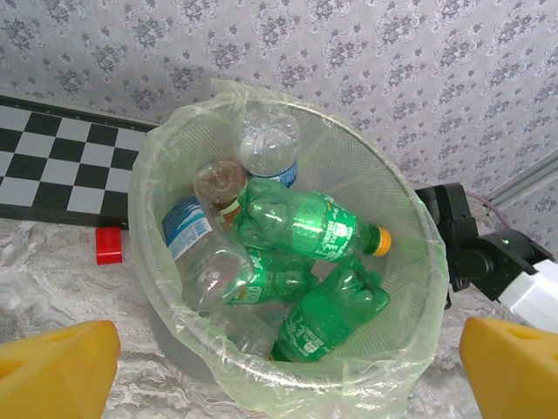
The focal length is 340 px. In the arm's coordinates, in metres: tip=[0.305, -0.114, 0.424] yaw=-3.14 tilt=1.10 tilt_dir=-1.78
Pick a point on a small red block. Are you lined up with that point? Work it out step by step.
Small red block: pixel (109, 245)
Spot straight below the gripper: below the picture
Gap right in the picture ≈ -0.108 m
Gap up in the picture ≈ 0.204 m
Picture right, in the arm's axes = (cos(yaw), sin(yaw)) = (cos(-3.14), sin(-3.14)) = (-1.000, -0.002)
Picture up, in the arm's axes = (-sin(yaw), cos(yaw)) = (0.002, -1.000)
Move = gap right * picture right + gap up * picture up = -0.108 * (-1.000, -0.002) + 0.204 * (0.002, -1.000) = (0.108, -0.204) m
New position = tip + move = (0.305, -0.114) + (0.108, -0.204) = (0.413, -0.318) m
Distance to move = sqrt(0.108^2 + (-0.204)^2) = 0.231 m
Lined up (within 0.02 m)? 0.231 >= 0.02, so no
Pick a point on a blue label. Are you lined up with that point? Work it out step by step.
Blue label: pixel (185, 223)
Spot straight below the gripper: below the picture
Gap right in the picture ≈ -0.025 m
Gap up in the picture ≈ 0.127 m
Picture right, in the arm's axes = (cos(yaw), sin(yaw)) = (cos(-3.14), sin(-3.14)) = (-1.000, -0.002)
Picture up, in the arm's axes = (-sin(yaw), cos(yaw)) = (0.002, -1.000)
Move = gap right * picture right + gap up * picture up = -0.025 * (-1.000, -0.002) + 0.127 * (0.002, -1.000) = (0.025, -0.127) m
New position = tip + move = (0.305, -0.114) + (0.025, -0.127) = (0.330, -0.241) m
Distance to move = sqrt(0.025^2 + (-0.127)^2) = 0.129 m
Lined up (within 0.02 m)? 0.129 >= 0.02, so no
